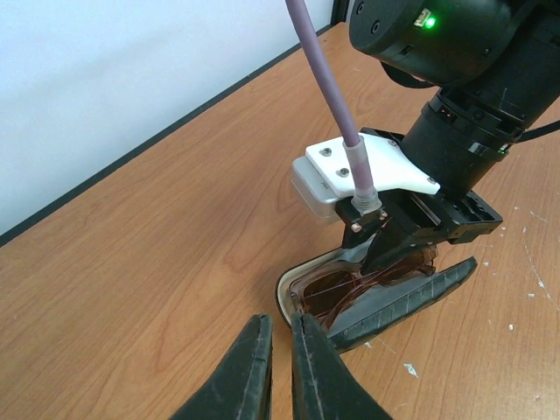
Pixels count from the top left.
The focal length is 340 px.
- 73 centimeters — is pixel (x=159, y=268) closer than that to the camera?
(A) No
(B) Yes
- B
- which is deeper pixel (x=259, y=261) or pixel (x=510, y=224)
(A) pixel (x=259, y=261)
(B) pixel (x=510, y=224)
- B
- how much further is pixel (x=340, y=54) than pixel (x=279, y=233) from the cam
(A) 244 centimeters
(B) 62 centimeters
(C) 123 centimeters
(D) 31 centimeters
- D
